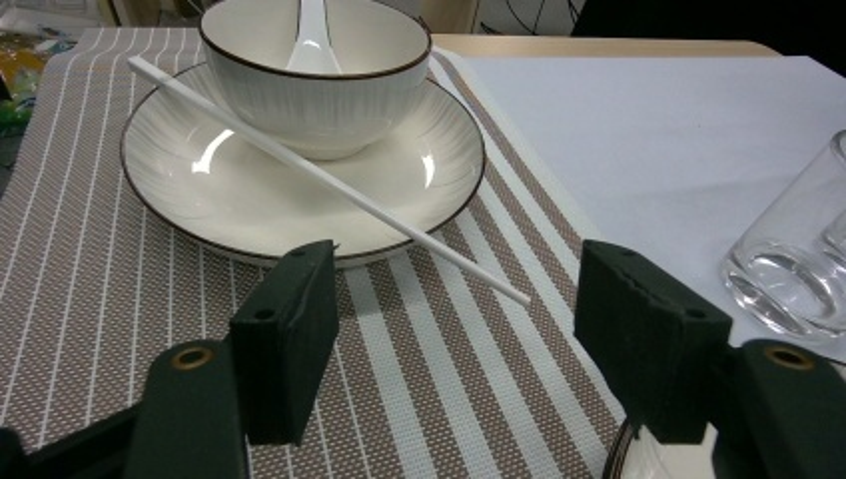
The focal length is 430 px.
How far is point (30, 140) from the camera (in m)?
0.241
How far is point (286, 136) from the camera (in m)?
0.207
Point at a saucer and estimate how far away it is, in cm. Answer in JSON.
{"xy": [248, 204], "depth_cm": 22.3}
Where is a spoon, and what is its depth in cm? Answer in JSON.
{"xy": [312, 58], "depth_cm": 24.6}
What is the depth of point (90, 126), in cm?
25.4
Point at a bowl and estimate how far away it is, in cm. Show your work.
Position in the image: (330, 114)
Edges: (216, 79), (423, 79)
Apparent size = 423 − 216 = 207 px
True size ≈ 9.7 cm
Depth = focal length × true size / apparent size = 430 × 9.7 / 207 = 20.1 cm
